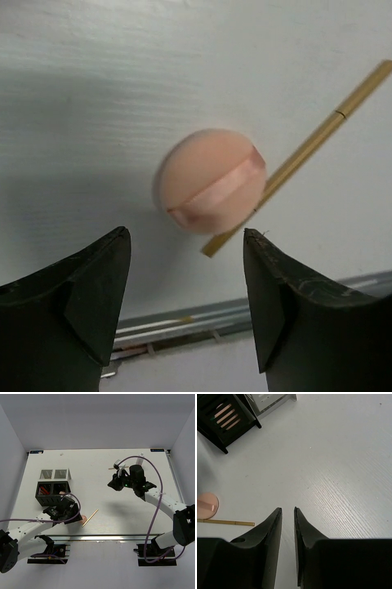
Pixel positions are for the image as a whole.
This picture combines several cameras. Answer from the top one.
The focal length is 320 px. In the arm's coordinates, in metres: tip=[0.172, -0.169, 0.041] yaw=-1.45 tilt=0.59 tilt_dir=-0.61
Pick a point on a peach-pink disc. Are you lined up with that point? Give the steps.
Peach-pink disc: at (210, 189)
Where the gripper would land: (171, 216)
Offset right in the image ≈ 0.021 m
Offset up in the image ≈ 0.012 m
Image right, in the arm's axes = (cos(yaw), sin(yaw)) = (cos(-1.45), sin(-1.45)) = (0.121, -0.993)
Image up, in the arm's axes = (-sin(yaw), cos(yaw)) = (0.993, 0.121)
Move = offset right · image right + offset up · image up = 0.021 · (0.121, -0.993) + 0.012 · (0.993, 0.121) = (0.014, -0.019) m
Goal = tip + move = (0.172, -0.169) + (0.014, -0.019) = (0.186, -0.188) m
Length of the move = √(0.014² + (-0.019)²) = 0.024 m
Lined up (within 0.02 m)? 0.024 ≥ 0.02, so no
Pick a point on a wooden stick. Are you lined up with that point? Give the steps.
Wooden stick: at (301, 155)
Where the gripper would land: (171, 216)
Offset right in the image ≈ 0.082 m
Offset up in the image ≈ 0.020 m
Image right, in the arm's axes = (cos(yaw), sin(yaw)) = (cos(-1.45), sin(-1.45)) = (0.121, -0.993)
Image up, in the arm's axes = (-sin(yaw), cos(yaw)) = (0.993, 0.121)
Move = offset right · image right + offset up · image up = 0.082 · (0.121, -0.993) + 0.020 · (0.993, 0.121) = (0.030, -0.079) m
Goal = tip + move = (0.172, -0.169) + (0.030, -0.079) = (0.202, -0.248) m
Length of the move = √(0.030² + (-0.079)²) = 0.085 m
Lined up (within 0.02 m)? 0.085 ≥ 0.02, so no
